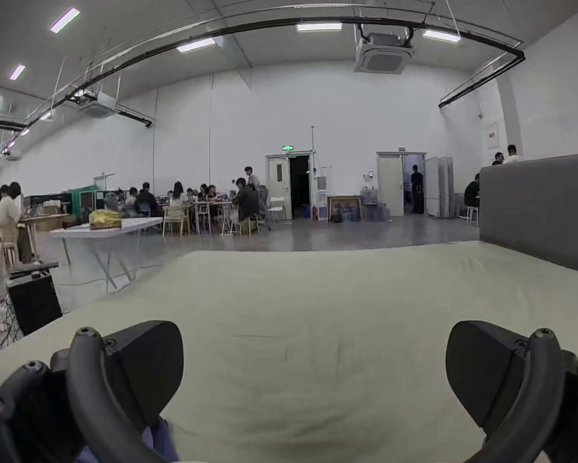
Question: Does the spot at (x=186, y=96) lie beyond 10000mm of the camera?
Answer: No

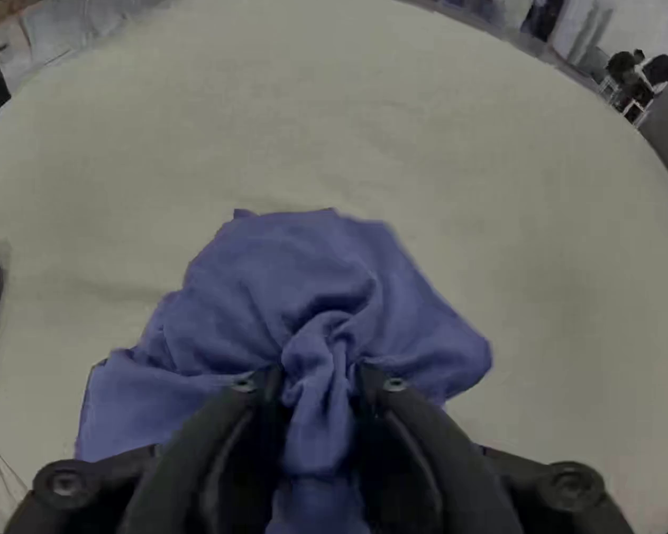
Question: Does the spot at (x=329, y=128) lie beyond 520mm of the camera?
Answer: No

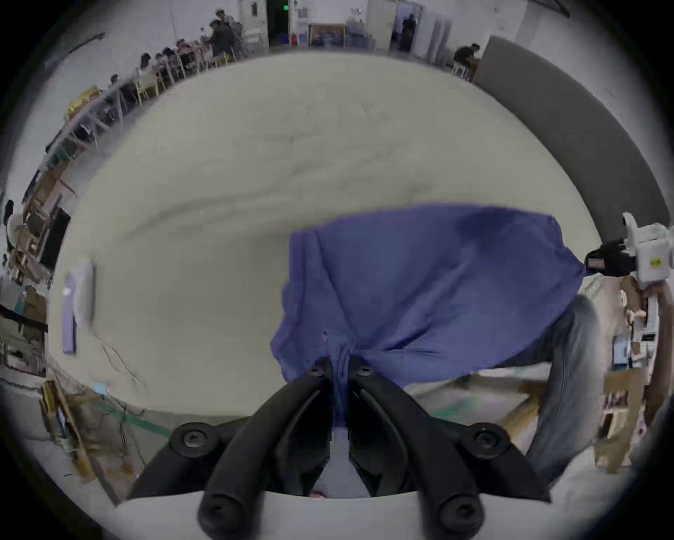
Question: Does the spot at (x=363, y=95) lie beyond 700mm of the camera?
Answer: No

